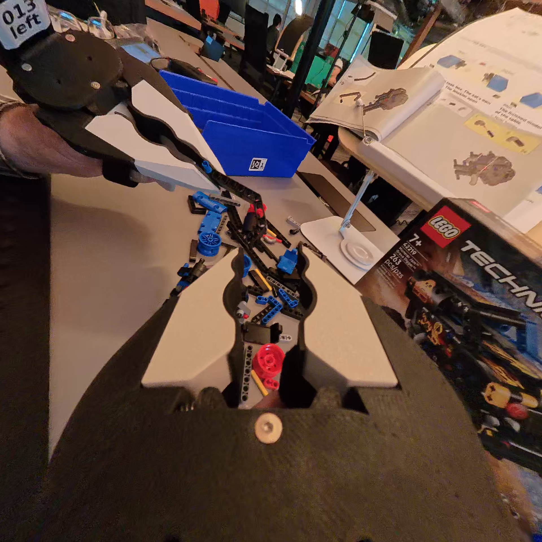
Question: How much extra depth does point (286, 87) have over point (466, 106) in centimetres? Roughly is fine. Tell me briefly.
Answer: Point (286, 87) is more remote from the camera than point (466, 106) by 213 centimetres.

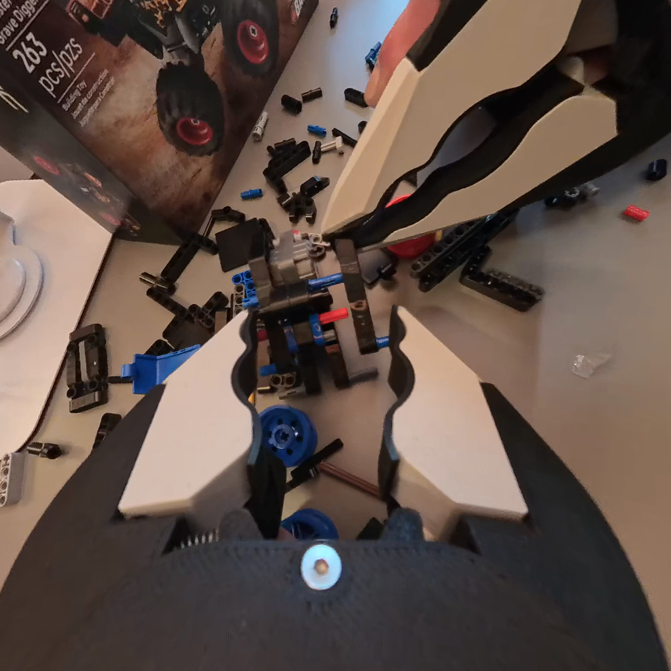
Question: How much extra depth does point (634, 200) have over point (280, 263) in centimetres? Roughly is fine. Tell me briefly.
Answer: Point (634, 200) is more remote from the camera than point (280, 263) by 4 centimetres.

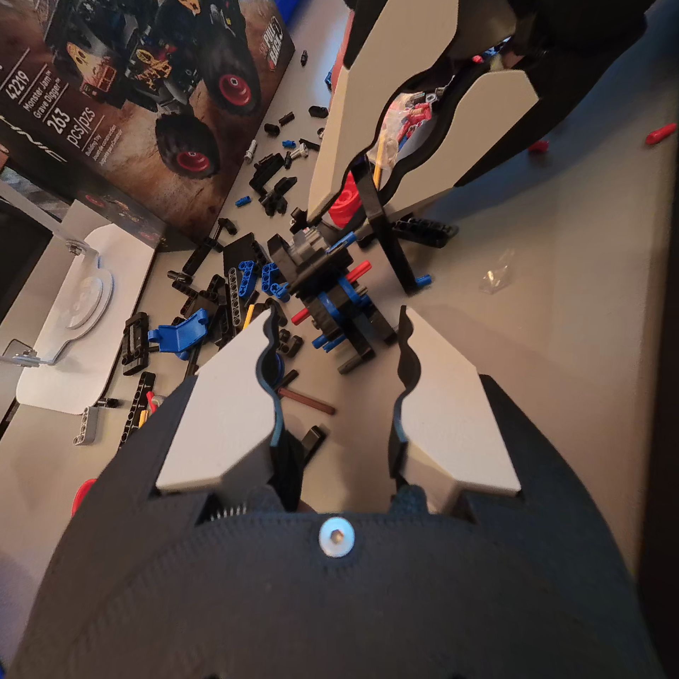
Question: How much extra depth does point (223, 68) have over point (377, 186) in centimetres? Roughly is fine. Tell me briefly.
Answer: Point (223, 68) is more remote from the camera than point (377, 186) by 5 centimetres.

